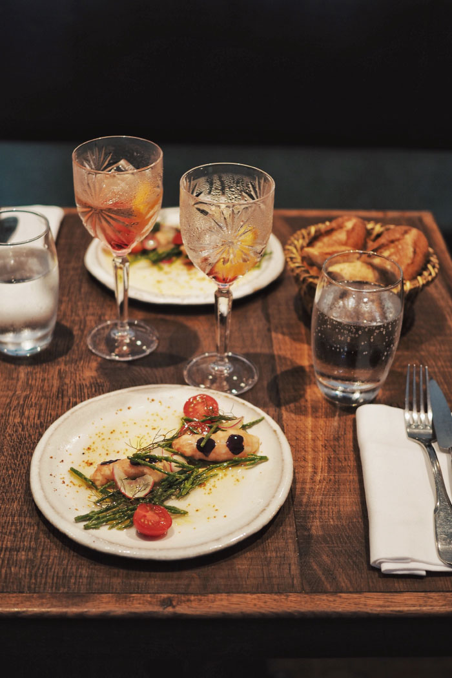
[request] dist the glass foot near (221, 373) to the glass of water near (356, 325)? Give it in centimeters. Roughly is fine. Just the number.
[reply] 14
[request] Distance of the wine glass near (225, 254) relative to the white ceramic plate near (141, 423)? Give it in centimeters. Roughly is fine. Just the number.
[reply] 16
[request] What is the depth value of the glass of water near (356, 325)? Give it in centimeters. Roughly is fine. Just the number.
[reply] 93
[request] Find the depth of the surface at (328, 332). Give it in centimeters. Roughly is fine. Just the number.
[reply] 94
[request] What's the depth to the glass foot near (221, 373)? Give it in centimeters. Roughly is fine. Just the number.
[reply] 100
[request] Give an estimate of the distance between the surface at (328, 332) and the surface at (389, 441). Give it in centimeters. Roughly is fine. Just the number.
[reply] 11
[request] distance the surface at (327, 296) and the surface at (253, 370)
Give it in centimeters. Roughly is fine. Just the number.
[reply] 11
